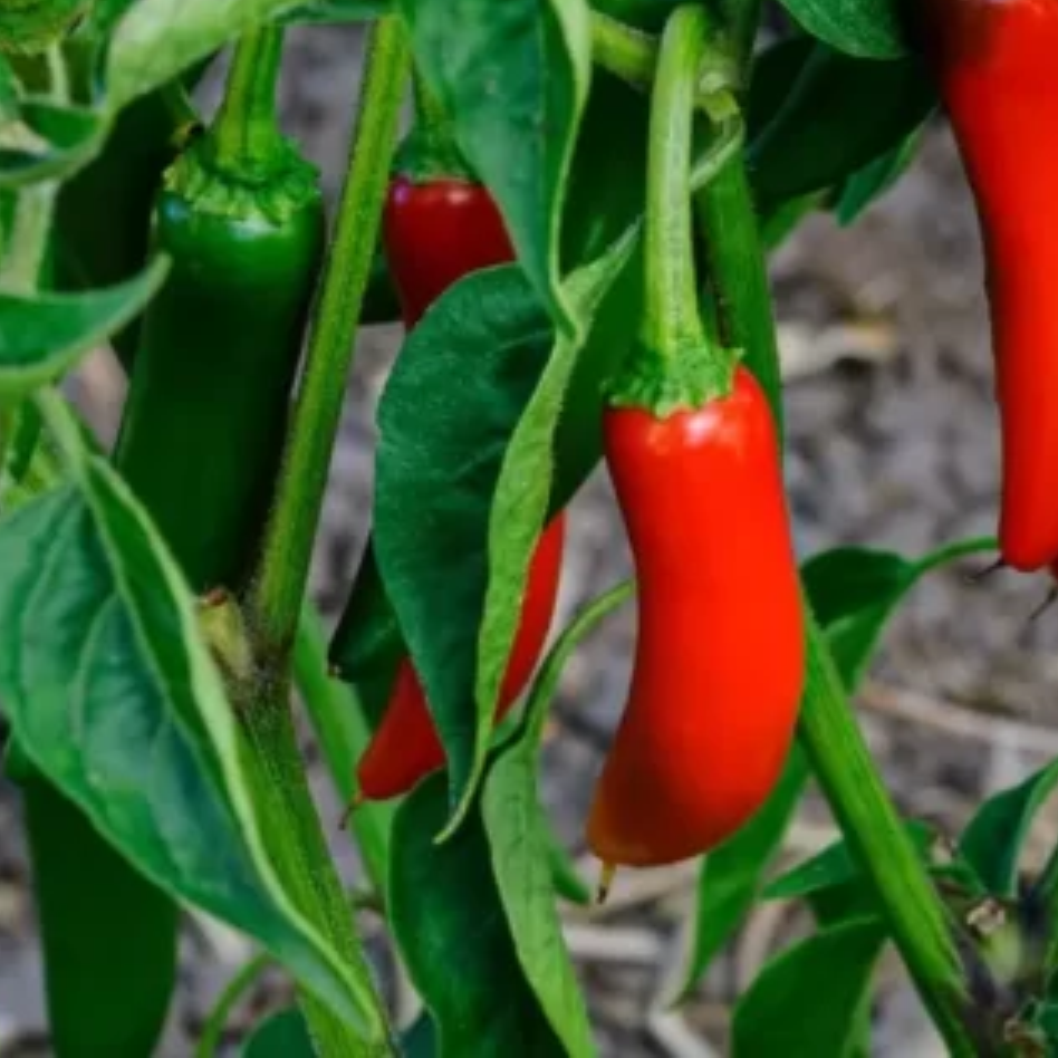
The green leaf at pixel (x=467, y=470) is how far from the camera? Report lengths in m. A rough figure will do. Approximately 0.57 m.
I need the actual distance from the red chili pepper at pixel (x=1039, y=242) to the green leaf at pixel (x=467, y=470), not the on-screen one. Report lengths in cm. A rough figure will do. Roughly 8 cm in a straight line.
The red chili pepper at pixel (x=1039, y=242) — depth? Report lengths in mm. The red chili pepper at pixel (x=1039, y=242) sits about 605 mm away.
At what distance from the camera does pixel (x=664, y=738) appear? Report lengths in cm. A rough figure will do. Depth: 60 cm.
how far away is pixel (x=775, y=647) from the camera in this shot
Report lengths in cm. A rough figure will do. Somewhere near 59 cm.
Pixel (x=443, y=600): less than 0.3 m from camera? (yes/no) No.
